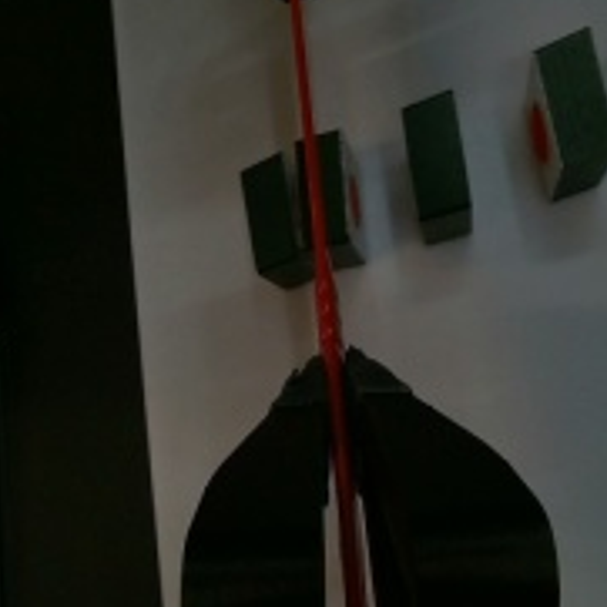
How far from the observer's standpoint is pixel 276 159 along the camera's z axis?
23.0 centimetres

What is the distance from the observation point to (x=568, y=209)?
22.6cm

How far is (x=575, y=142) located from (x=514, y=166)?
39mm

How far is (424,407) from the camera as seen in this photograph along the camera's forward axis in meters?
0.10

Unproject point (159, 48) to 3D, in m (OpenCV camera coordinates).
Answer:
(-0.082, -0.108, 0.301)

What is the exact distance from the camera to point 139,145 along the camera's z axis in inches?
11.77

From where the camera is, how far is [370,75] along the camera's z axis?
0.26 metres

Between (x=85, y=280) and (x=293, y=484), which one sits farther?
(x=85, y=280)

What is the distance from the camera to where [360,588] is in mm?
99

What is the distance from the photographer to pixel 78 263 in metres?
0.30

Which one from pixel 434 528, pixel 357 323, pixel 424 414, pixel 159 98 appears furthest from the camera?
pixel 159 98

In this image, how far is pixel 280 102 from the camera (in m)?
0.27

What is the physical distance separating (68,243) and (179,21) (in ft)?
0.38

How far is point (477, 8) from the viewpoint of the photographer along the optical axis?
0.812 feet

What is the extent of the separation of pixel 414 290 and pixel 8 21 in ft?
0.95

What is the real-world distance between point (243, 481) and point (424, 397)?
0.17 meters

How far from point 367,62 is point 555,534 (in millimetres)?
184

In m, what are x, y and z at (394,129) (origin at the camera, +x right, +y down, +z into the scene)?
(0.044, -0.063, 0.254)

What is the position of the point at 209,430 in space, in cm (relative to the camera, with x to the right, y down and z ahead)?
(-4.8, 4.9, 26.7)

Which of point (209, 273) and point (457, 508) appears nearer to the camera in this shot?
point (457, 508)

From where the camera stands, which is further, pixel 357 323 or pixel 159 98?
pixel 159 98

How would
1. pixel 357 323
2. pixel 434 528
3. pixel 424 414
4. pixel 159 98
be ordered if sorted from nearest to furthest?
pixel 434 528 < pixel 424 414 < pixel 357 323 < pixel 159 98
